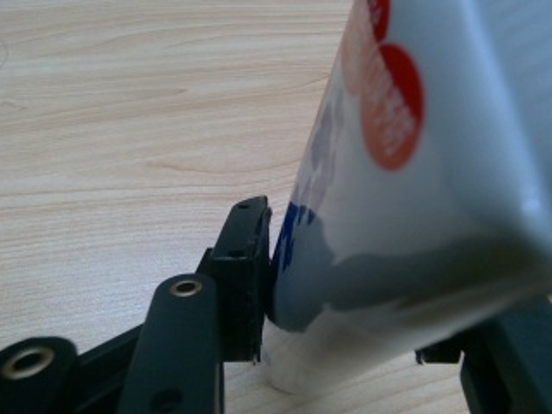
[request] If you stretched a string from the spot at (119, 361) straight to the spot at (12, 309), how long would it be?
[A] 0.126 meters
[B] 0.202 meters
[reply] [A] 0.126 meters
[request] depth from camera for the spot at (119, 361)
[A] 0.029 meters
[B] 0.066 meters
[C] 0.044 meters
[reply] [B] 0.066 meters
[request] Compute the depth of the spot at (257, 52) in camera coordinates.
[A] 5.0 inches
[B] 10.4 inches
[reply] [B] 10.4 inches
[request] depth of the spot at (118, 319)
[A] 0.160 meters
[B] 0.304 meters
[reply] [A] 0.160 meters
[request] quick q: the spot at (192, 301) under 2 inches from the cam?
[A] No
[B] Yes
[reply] [A] No
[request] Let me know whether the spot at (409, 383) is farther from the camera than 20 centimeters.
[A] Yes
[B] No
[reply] [B] No
